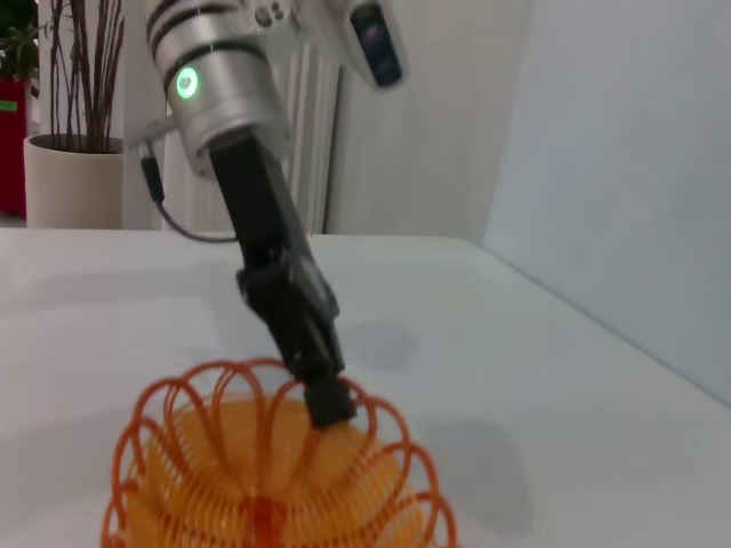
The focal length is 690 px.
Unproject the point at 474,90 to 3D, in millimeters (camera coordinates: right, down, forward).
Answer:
(131, -238, 892)

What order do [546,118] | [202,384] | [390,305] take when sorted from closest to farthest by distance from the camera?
[202,384] < [390,305] < [546,118]

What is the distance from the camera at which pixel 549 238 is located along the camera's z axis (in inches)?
28.31

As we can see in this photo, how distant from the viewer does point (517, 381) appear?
508 mm

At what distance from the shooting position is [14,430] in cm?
37.6

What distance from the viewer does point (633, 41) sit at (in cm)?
60.9

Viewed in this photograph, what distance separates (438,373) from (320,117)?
1.11 metres

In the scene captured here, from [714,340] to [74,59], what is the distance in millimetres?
1971

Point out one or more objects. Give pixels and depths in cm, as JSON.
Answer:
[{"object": "potted plant", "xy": [70, 127], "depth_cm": 207.4}]

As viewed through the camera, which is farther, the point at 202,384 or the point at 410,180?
the point at 410,180

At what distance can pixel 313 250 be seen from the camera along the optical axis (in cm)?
74.8

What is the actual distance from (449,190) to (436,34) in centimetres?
23.6

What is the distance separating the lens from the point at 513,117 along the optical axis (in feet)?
2.60

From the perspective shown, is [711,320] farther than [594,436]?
Yes

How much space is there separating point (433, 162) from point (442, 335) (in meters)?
0.49

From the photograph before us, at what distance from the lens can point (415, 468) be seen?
15.27 inches

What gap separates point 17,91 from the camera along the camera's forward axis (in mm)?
2310

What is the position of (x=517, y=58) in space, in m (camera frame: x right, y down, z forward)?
(0.164, -0.246, 0.788)
